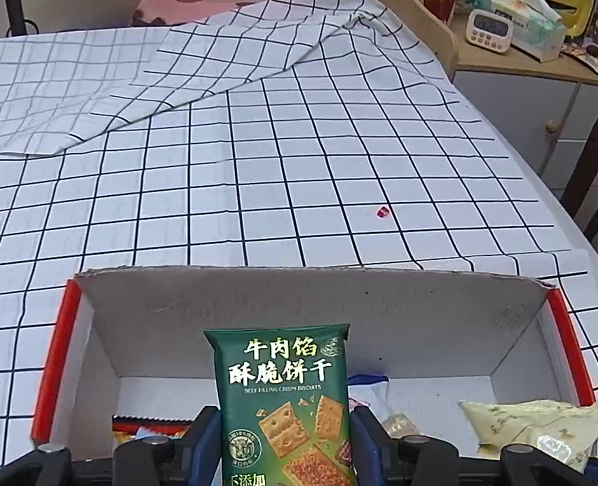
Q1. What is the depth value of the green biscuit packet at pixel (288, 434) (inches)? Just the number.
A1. 5.7

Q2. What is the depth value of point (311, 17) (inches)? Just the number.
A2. 27.5

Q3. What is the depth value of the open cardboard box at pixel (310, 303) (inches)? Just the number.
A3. 10.5

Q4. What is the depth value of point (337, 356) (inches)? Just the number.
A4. 6.2

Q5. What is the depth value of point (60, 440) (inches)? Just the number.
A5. 7.5

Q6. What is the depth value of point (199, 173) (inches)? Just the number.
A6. 18.8

